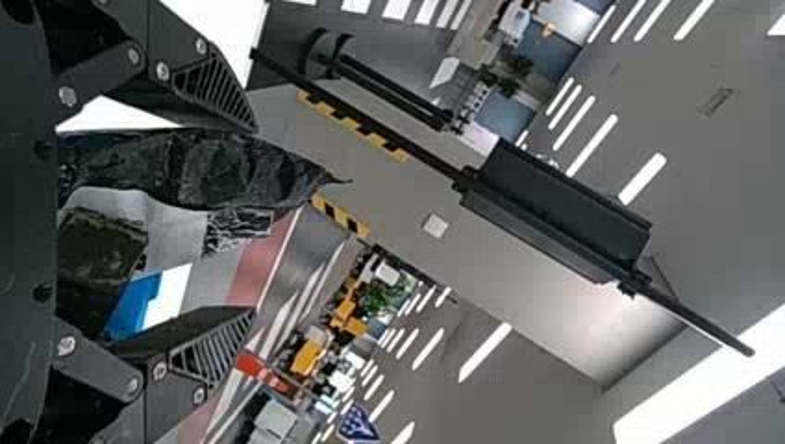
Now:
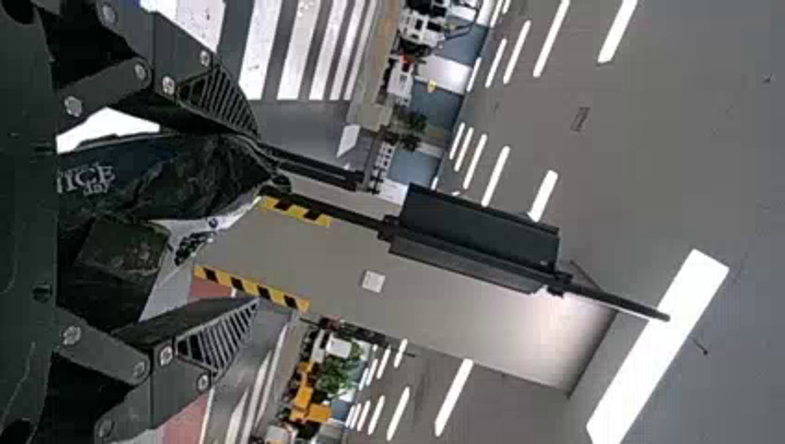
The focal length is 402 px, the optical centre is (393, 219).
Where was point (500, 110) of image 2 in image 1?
[620, 71]
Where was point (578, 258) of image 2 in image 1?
[659, 255]
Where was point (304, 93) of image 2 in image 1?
[411, 15]
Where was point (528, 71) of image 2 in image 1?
[669, 32]
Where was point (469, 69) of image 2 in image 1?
[597, 17]
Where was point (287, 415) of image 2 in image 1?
[328, 320]
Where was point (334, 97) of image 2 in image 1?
[440, 24]
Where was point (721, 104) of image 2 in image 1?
out of view
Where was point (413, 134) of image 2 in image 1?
[514, 79]
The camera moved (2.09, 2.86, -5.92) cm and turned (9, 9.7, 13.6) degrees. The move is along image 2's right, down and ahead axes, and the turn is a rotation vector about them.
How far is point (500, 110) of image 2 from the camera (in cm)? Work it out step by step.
Same point in image 1: (620, 71)
Lens distortion: small
Without the rotation = (620, 71) rotated by (-9, -9.7, -13.6) degrees = (501, 111)
Shift in x = 501 - 500 = 1 px, too small to triangulate
Depth by eye ≈ 742.0 cm
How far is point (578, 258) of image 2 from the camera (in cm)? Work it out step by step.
Same point in image 1: (659, 255)
Lens distortion: small
Without the rotation = (659, 255) rotated by (-9, -9.7, -13.6) degrees = (581, 262)
Shift in y = 262 - 258 = 4 px, too small to triangulate
Depth by eye ≈ 312.3 cm
